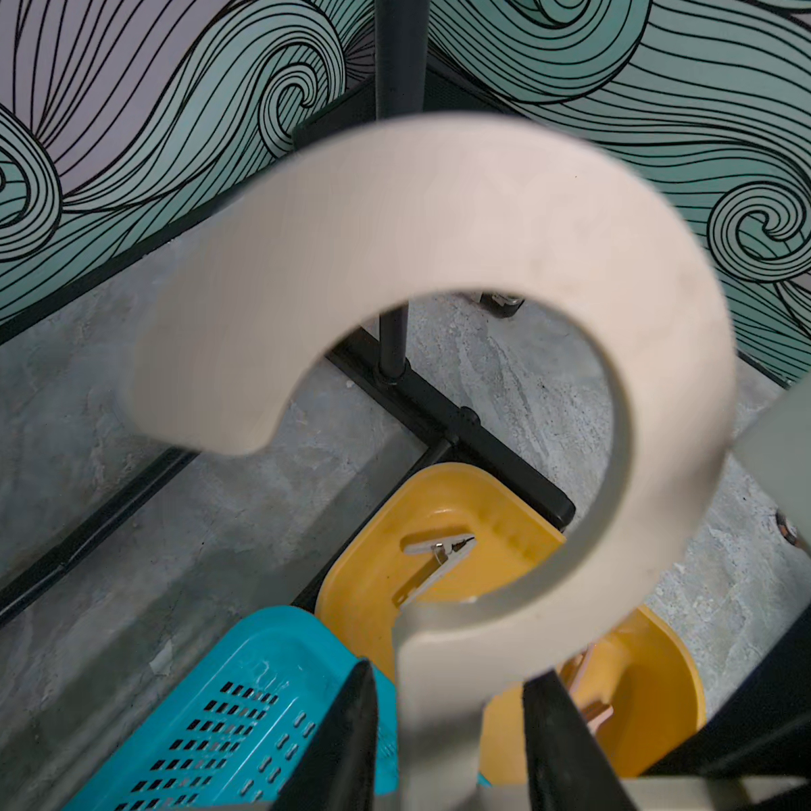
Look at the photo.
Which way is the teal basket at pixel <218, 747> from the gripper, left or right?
left

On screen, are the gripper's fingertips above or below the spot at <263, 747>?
above

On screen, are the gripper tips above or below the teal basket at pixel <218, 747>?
above

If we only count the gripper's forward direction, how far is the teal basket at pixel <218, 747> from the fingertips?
~9.8 cm

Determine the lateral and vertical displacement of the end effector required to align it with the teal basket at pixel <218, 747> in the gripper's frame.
left: 14.1 cm, down: 20.4 cm

